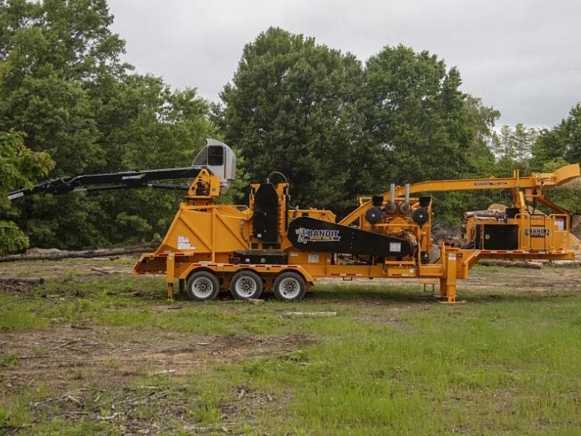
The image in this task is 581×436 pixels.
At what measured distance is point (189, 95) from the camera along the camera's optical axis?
41.1m

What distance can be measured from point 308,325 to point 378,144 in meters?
32.4

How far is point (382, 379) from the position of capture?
29.0 feet

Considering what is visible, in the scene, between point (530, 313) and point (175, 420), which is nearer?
point (175, 420)

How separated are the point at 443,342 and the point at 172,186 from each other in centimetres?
977

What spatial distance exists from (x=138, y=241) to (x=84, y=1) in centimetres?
1628

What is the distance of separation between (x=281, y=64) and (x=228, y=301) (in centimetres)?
3033

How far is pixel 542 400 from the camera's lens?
7824mm

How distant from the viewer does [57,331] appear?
40.5 ft

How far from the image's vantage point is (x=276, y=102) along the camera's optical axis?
1698 inches

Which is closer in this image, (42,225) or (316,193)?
(42,225)

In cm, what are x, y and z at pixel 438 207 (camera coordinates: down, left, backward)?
(-65, -966, -4346)

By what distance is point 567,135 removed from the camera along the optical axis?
63.7 metres

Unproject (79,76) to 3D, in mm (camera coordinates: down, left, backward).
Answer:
(-8516, 12710, -40666)

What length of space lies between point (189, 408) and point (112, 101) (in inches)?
1318

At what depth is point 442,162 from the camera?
44.5 metres

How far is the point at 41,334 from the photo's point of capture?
12018 mm

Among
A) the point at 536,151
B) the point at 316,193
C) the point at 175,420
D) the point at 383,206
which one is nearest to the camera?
the point at 175,420

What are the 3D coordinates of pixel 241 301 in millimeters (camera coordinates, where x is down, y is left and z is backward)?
(2093, 1236, -16832)

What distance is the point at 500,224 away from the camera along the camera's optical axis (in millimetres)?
17867

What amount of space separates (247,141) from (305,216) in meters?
26.2

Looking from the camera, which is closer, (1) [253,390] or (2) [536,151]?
(1) [253,390]

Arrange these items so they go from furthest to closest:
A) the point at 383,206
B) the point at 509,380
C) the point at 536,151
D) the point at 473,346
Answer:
the point at 536,151 → the point at 383,206 → the point at 473,346 → the point at 509,380
